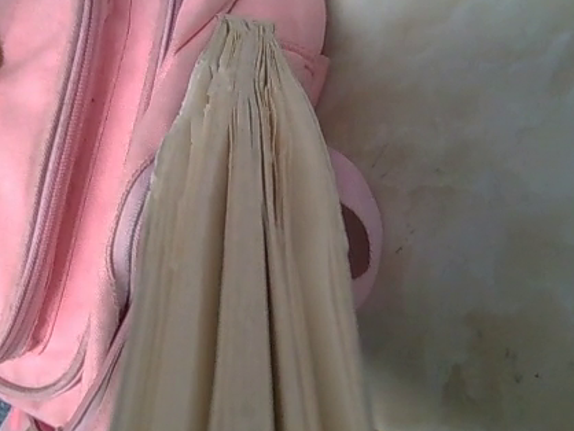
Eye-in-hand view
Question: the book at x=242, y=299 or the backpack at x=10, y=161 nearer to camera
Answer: the book

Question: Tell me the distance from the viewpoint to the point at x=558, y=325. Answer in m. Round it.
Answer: approx. 0.16 metres

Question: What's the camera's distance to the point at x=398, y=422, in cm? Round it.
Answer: approx. 19 centimetres

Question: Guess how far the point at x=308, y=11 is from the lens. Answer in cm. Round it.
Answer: approx. 24 centimetres

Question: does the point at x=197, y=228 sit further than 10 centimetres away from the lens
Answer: nope

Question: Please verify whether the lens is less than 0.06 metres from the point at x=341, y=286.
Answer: nope

